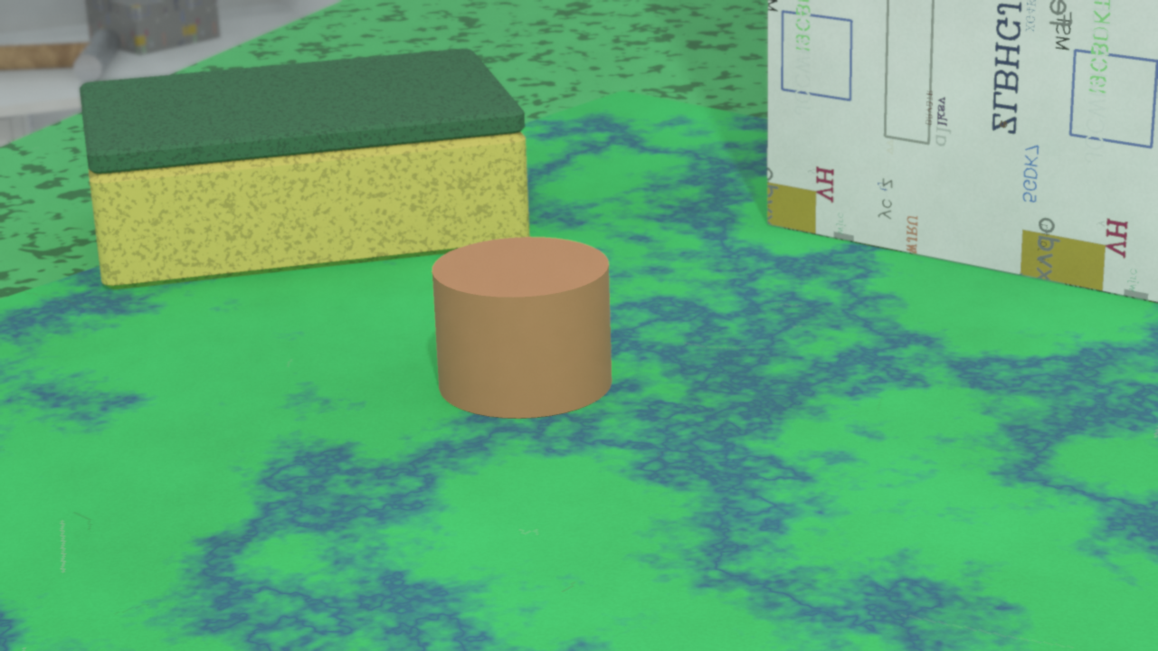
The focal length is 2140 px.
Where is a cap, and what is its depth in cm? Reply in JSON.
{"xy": [523, 326], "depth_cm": 45.1}
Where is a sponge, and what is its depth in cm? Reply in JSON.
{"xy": [301, 165], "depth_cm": 54.0}
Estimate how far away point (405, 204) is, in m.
0.550
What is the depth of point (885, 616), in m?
0.375
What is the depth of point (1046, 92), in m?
0.511
